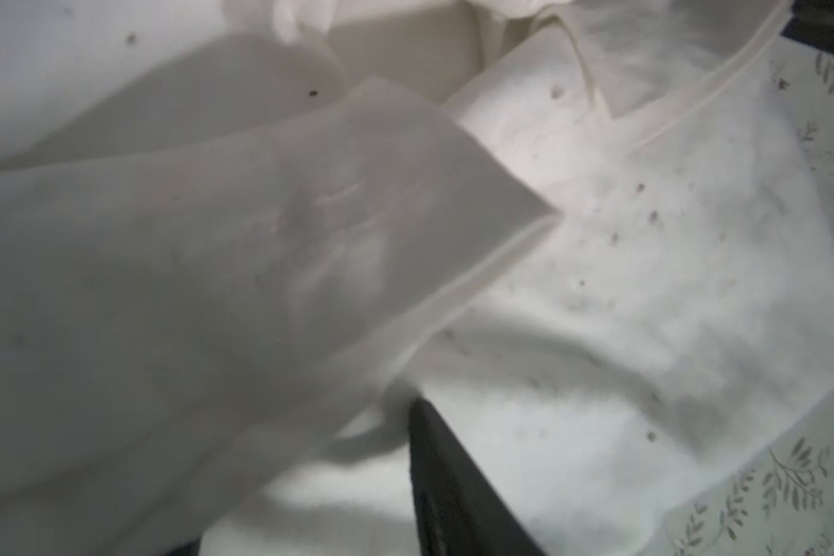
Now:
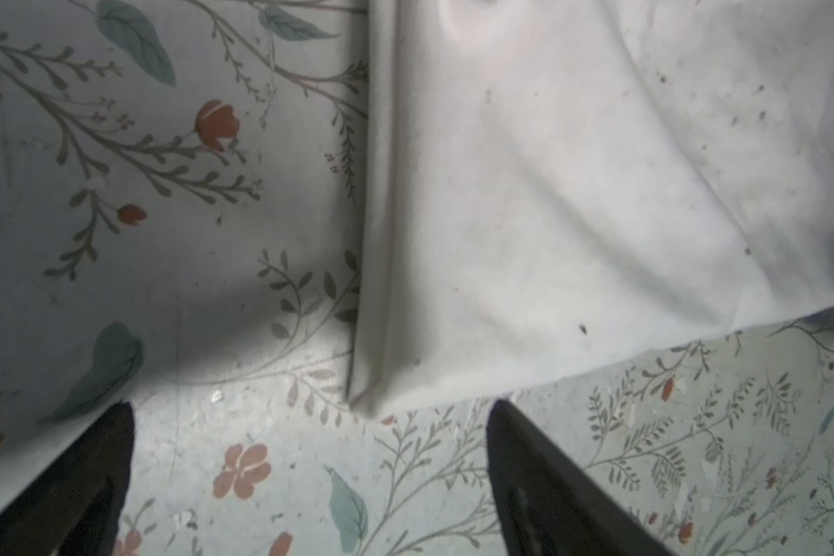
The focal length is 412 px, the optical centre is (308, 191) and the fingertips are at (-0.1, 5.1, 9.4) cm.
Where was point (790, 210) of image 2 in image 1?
[734, 302]
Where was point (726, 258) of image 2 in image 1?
[624, 451]
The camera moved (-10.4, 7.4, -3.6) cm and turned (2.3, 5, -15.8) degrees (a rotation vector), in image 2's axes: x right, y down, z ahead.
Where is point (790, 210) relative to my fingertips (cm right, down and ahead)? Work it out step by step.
In image 1: (734, 302)
Lens distortion: small
With the camera's turn undone = (734, 302) rotated by (-2.3, -5, 15.8) degrees = (628, 411)
Shift in y = 411 - 210 = 201 px
Pixels from centre = 411 - 191 = 220 px
Depth = (focal length * move down - pixels from centre * move ahead) / shift = (412 * 7.4 - 220 * (-3.6)) / 201 = (3048.8 - (-792)) / 201 = 3840.8 / 201 = 19.1 cm
Right of the camera = (x - centre x) * depth / focal length = (790 - 308) * 19.1 / 412 = 22.3 cm
Down from the camera = (y - centre y) * depth / focal length = (210 - 191) * 19.1 / 412 = 0.9 cm
From the fingertips = (right, down, depth) - fingertips = (22.3, 0.9, 19.1) - (-0.1, 5.1, 9.4) = (22.4, -4.2, 9.7) cm
Would closing now pinch that exact spot? no
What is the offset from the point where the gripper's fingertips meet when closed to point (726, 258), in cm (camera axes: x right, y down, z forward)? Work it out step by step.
In image 1: (624, 451)
Lens distortion: small
With the camera's turn undone = (624, 451) rotated by (-2.3, -5, 15.8) degrees = (498, 530)
Shift in y = 530 - 258 = 272 px
Pixels from centre = 530 - 191 = 339 px
Depth = (focal length * move down - pixels from centre * move ahead) / shift = (412 * 7.4 - 339 * (-3.6)) / 272 = (3048.8 - (-1220.4)) / 272 = 4269.2 / 272 = 15.7 cm
Right of the camera ≈ 16.0 cm
Down from the camera ≈ 2.4 cm
From the fingertips = (right, down, depth) - fingertips = (16.0, 2.4, 15.7) - (-0.1, 5.1, 9.4) = (16.1, -2.7, 6.3) cm
Would closing now pinch that exact spot? no
